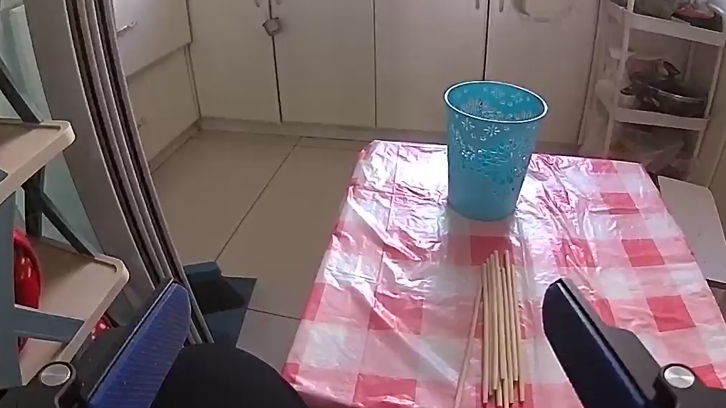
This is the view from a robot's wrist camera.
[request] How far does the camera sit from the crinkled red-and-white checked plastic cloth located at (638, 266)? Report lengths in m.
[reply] 0.481
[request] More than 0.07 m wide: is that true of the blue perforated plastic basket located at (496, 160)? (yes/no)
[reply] yes
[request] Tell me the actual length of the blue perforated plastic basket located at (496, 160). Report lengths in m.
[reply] 0.197
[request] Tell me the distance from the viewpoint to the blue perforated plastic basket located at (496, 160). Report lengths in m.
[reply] 0.529
